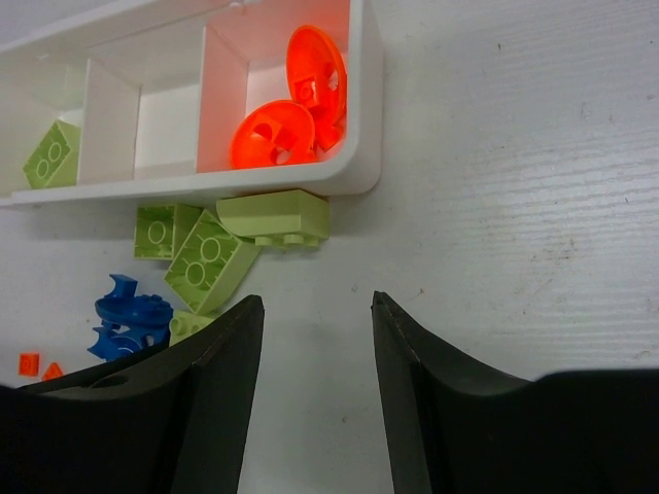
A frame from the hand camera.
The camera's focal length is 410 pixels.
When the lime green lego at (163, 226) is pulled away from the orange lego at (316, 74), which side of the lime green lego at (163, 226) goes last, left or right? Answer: Right.
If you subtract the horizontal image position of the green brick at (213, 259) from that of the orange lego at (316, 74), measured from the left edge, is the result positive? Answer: Yes.
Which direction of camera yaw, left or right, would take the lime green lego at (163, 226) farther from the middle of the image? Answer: Right.
